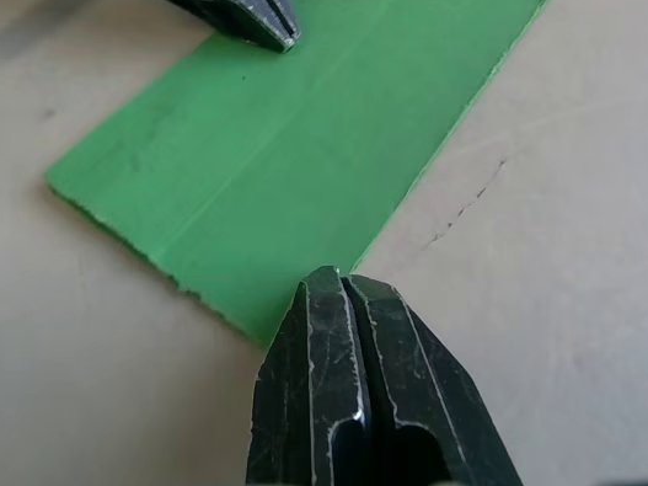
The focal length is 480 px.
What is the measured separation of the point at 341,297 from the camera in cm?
7.9

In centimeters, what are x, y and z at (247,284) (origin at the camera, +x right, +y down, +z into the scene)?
(-1.7, 0.9, 10.9)

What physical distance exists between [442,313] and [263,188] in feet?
0.17

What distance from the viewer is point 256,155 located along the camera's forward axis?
0.12 m

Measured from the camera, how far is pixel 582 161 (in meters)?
0.12

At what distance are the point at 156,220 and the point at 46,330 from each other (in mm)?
35

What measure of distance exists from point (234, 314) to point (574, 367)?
70mm

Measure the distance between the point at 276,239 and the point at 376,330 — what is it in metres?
0.05

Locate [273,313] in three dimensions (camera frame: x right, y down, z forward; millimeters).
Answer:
(-11, 15, 105)

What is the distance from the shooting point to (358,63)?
0.14 metres

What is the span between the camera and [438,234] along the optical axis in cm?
11.1

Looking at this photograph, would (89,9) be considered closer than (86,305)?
No

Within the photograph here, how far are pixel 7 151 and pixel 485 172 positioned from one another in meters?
0.13

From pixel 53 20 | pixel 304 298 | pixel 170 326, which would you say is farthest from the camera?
pixel 53 20

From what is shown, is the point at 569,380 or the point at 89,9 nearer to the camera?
the point at 569,380

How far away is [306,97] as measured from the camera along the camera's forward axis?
5.17 inches

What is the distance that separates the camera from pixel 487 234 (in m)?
0.11

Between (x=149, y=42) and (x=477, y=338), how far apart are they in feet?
0.42

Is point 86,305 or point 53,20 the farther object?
point 53,20

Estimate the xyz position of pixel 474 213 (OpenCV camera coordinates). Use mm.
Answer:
(35, -7, 113)

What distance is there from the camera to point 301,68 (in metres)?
0.14

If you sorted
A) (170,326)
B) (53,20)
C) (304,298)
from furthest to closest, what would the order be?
(53,20) > (170,326) > (304,298)

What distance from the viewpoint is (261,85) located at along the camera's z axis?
0.443ft
